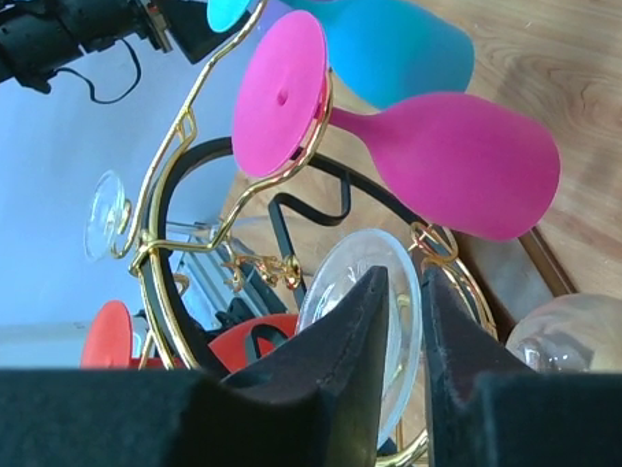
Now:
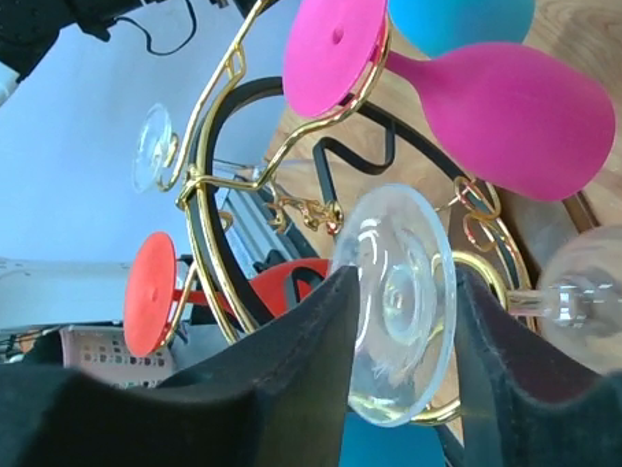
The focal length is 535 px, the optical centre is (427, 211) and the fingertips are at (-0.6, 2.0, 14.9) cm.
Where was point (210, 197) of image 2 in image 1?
[164, 262]
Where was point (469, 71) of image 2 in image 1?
[415, 123]
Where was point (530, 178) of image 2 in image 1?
[483, 220]
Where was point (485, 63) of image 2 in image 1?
[431, 114]
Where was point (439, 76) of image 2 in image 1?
[385, 128]
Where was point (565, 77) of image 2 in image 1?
[509, 123]
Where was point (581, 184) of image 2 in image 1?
[532, 222]
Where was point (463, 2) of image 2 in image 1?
[407, 58]
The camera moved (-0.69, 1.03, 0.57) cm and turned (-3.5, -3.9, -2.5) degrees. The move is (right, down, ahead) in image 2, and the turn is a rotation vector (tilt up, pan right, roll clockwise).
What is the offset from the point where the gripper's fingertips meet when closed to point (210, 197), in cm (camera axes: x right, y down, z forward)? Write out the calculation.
Match in image 1: (164, 262)
Lens distortion: small
With the camera's turn undone = (164, 262) rotated by (3.5, 3.9, 2.5) degrees = (207, 218)
Parallax in y = 218 - 197 = 21 px
Pixels from centre = 218 - 211 = 7 px
Depth = (focal length * move down - pixels from centre * move ahead) / parallax = (535 * 1.03 - 7 * 0.57) / 21 = (551.05 - 3.99) / 21 = 547.06 / 21 = 26.1 cm
Right of the camera = (x - centre x) * depth / focal length = (210 - 427) * 26.1 / 535 = -10.6 cm
Down from the camera = (y - centre y) * depth / focal length = (197 - 211) * 26.1 / 535 = -0.7 cm
From the fingertips = (right, down, depth) - fingertips = (-10.6, -0.7, 26.1) - (-0.6, 2.0, 14.9) = (-10.0, -2.7, 11.2) cm
Between the fingers? no
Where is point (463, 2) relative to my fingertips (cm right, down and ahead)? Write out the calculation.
Match in image 1: (407, 58)
Lens distortion: small, but there's too little parallax to triangulate reliably
Depth ~ 33.8 cm
Right of the camera = (x - centre x) * depth / focal length = (463 - 427) * 33.8 / 535 = 2.3 cm
Down from the camera = (y - centre y) * depth / focal length = (2 - 211) * 33.8 / 535 = -13.2 cm
From the fingertips = (right, down, depth) - fingertips = (2.3, -13.2, 33.8) - (-0.6, 2.0, 14.9) = (2.9, -15.2, 18.9) cm
Between the fingers? no
